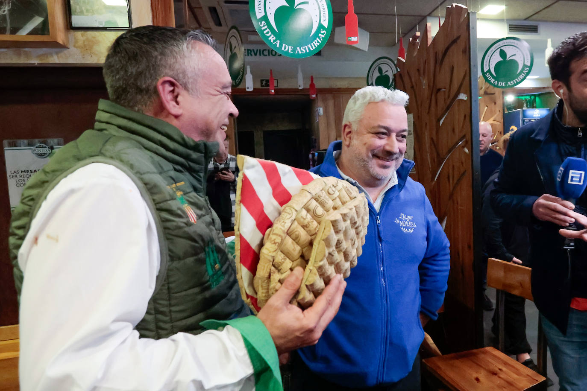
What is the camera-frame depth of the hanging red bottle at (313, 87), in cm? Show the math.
Opposite edges: (312, 75), (313, 99)
Actual span across the view ~ 36.1 cm
Span in pixels = sqrt((313 - 312)**2 + (99 - 75)**2) = 24 px
Focal length ~ 330 px
Depth = focal length * actual span / span in pixels = 330 * 36.1 / 24 = 496.4 cm
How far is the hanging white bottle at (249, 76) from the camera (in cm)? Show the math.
Opposite edges: (248, 65), (249, 91)
Actual span across the view ~ 27.3 cm
Span in pixels = sqrt((249 - 248)**2 + (91 - 65)**2) = 26 px
Depth = focal length * actual span / span in pixels = 330 * 27.3 / 26 = 346.5 cm
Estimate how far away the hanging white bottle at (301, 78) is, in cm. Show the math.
Opposite edges: (299, 64), (301, 89)
Actual span across the view ~ 32.2 cm
Span in pixels = sqrt((301 - 299)**2 + (89 - 64)**2) = 25 px
Depth = focal length * actual span / span in pixels = 330 * 32.2 / 25 = 425.0 cm
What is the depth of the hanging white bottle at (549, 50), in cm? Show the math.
Opposite edges: (551, 39), (546, 66)
Actual span across the view ~ 37.3 cm
Span in pixels = sqrt((551 - 546)**2 + (66 - 39)**2) = 27 px
Depth = focal length * actual span / span in pixels = 330 * 37.3 / 27 = 455.9 cm
